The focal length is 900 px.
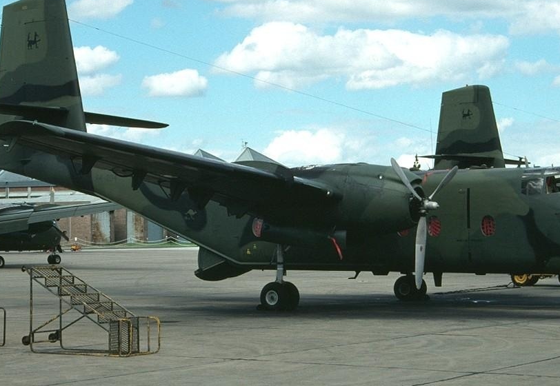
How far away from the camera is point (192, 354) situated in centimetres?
1508

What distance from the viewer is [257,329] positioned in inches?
756

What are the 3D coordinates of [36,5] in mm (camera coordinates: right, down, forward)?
(-6868, -5305, 25545)

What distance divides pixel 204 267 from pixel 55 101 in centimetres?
618

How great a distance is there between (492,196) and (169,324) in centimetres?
838

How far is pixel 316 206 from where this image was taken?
21713 mm

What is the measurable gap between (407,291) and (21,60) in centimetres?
1290

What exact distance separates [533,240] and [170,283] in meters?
18.1

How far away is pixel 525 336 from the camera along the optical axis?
56.1 ft

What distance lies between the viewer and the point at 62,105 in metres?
24.9

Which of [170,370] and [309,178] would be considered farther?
[309,178]

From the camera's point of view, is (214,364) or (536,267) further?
(536,267)

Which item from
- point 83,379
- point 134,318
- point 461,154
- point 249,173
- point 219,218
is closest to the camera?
point 83,379

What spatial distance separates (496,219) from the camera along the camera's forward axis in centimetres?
2165

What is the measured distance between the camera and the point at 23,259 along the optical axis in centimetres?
5831

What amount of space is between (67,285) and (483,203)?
1038cm

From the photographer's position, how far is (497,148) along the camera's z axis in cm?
3388

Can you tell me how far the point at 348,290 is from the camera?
31764 mm

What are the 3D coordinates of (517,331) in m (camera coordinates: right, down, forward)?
(4.80, 2.81, 17.98)

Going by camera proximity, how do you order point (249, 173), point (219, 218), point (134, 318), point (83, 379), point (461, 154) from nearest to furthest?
point (83, 379)
point (134, 318)
point (249, 173)
point (219, 218)
point (461, 154)

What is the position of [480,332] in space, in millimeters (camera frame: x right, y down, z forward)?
(4039, 2815, 17952)

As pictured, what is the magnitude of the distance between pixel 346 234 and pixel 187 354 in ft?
26.2
